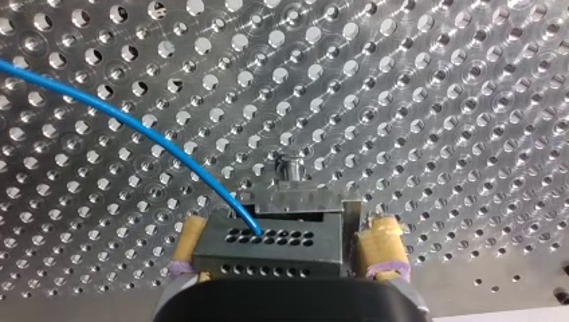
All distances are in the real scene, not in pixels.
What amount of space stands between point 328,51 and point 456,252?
0.180 meters

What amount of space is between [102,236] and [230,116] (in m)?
0.130

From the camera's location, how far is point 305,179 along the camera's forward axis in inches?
10.25

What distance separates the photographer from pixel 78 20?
211 millimetres

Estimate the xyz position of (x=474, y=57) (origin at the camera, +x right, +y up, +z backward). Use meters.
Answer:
(0.105, 0.065, -0.227)

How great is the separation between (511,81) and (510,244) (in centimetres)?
12.8

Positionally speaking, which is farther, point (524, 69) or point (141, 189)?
point (141, 189)

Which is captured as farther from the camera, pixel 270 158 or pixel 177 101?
pixel 270 158

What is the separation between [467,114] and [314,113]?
93mm

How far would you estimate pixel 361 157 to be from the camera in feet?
0.845

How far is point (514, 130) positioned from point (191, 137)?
20.0 centimetres

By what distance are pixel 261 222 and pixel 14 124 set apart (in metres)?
0.200

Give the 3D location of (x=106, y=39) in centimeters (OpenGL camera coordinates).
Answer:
(-9.6, 7.1, -21.7)

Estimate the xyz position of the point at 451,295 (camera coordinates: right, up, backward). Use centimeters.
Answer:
(13.2, -9.8, -32.3)

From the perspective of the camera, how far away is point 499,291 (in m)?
0.323

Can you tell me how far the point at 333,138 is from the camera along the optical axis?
250 millimetres

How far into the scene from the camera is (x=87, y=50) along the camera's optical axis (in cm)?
21.9

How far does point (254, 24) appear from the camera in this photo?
21.5cm

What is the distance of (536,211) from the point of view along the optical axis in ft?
0.931

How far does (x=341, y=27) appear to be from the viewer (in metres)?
0.217

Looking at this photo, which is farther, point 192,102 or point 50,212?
point 50,212
